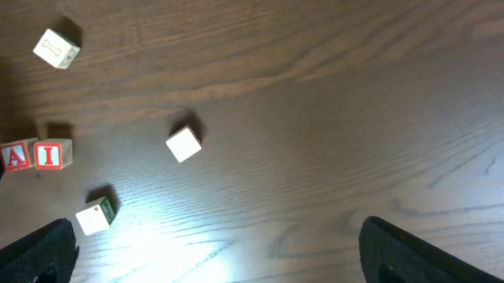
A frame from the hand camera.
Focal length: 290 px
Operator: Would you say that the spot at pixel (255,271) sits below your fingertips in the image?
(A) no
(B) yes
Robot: (B) yes
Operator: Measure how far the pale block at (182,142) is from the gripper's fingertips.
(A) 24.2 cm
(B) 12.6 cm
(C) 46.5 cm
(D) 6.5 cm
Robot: (A) 24.2 cm
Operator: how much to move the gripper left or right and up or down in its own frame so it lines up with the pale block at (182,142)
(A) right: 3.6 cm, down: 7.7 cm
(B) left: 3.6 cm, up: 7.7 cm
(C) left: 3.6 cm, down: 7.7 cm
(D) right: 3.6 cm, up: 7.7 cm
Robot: (C) left: 3.6 cm, down: 7.7 cm
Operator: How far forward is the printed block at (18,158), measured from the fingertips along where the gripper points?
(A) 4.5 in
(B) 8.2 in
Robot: (B) 8.2 in
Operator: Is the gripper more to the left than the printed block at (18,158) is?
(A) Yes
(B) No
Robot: (B) No
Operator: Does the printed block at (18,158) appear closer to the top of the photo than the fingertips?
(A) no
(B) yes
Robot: (B) yes
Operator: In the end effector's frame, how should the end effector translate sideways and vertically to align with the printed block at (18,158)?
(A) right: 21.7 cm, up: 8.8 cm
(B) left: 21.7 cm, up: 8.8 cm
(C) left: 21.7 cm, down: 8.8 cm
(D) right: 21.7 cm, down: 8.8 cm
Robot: (C) left: 21.7 cm, down: 8.8 cm
